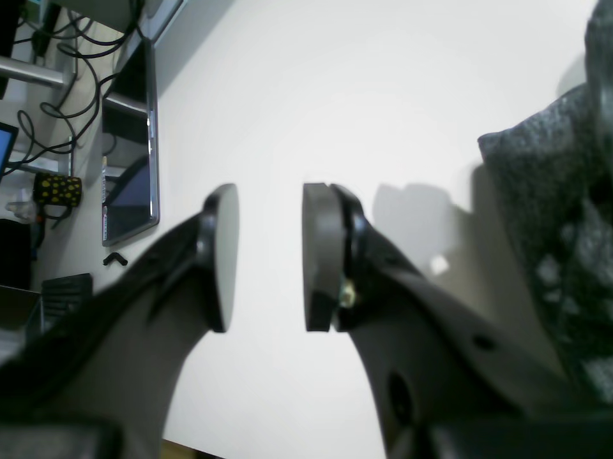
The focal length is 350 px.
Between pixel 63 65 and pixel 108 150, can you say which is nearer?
pixel 108 150

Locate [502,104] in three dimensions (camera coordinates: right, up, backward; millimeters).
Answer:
(121, 78, -225)

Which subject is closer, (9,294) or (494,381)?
(494,381)

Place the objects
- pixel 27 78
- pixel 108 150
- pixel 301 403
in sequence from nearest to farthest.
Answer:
1. pixel 301 403
2. pixel 108 150
3. pixel 27 78

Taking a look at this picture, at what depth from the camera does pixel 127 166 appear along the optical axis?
0.633 meters

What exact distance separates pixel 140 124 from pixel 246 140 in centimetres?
30.9

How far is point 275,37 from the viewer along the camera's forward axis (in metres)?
0.385

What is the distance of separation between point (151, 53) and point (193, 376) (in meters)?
0.559

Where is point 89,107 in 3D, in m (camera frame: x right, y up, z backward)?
(-0.563, 0.317, -0.858)

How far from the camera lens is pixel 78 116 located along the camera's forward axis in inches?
36.61

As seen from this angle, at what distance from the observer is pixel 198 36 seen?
0.509 meters

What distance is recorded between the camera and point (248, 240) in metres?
0.395

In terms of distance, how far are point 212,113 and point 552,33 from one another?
376 mm

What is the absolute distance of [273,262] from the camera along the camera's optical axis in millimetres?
364

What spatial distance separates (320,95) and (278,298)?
0.203 meters

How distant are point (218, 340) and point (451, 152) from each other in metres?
0.336

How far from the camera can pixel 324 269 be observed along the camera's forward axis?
0.091m

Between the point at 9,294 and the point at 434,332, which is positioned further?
the point at 9,294

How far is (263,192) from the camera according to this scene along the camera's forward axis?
38.2 cm

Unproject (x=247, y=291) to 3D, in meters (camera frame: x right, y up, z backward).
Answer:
(-0.068, -0.071, -0.392)

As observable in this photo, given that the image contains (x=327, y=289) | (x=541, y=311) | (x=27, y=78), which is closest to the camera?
(x=327, y=289)

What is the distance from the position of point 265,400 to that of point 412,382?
325 millimetres

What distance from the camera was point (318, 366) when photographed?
1.020ft
